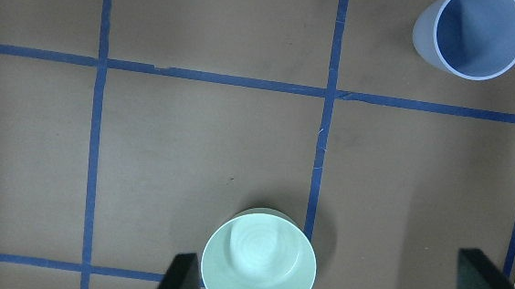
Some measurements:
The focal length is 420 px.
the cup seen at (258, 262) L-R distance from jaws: 5.4 cm left.
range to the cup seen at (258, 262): 47.3 cm.
